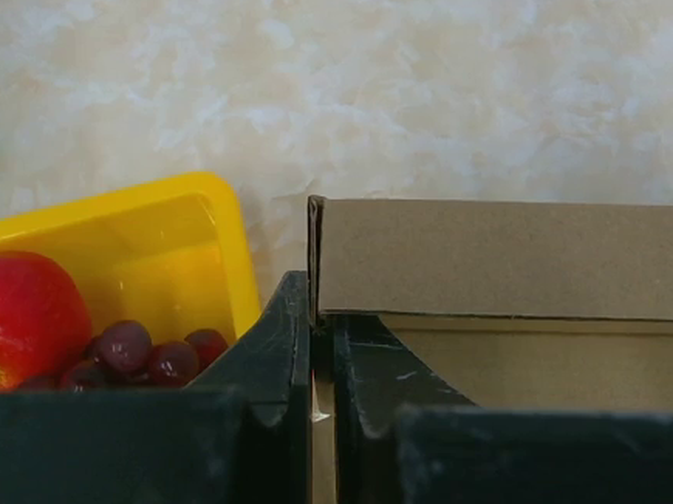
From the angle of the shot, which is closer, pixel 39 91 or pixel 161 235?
pixel 161 235

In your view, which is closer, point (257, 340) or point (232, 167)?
point (257, 340)

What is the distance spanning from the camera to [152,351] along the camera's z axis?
241 millimetres

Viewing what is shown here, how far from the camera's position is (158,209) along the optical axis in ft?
0.895

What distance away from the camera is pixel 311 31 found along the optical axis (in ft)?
1.181

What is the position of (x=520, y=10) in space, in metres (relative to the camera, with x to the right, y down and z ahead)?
(0.112, -0.147, 0.359)

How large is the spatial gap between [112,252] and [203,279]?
48 millimetres

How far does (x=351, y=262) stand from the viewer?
10.8 cm

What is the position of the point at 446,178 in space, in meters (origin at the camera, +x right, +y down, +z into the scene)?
(0.060, -0.041, 0.332)

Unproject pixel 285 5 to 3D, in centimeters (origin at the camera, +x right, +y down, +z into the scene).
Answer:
(-3.2, -15.4, 36.6)

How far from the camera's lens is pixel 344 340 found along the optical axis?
99 mm

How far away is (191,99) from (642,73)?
0.864 ft

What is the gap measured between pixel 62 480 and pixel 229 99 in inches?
13.28

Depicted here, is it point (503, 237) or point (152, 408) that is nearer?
point (152, 408)

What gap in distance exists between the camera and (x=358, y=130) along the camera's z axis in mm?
341

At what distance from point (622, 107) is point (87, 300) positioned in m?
0.313

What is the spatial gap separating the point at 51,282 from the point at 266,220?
11.5cm

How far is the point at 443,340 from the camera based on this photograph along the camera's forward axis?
18.0 cm

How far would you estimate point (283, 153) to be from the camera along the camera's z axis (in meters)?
0.339

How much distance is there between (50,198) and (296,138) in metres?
0.144

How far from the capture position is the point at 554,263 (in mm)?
108

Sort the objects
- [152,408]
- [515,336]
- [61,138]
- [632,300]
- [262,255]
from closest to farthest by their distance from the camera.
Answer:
[152,408]
[632,300]
[515,336]
[262,255]
[61,138]

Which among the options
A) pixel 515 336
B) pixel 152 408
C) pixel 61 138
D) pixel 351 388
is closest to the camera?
pixel 152 408
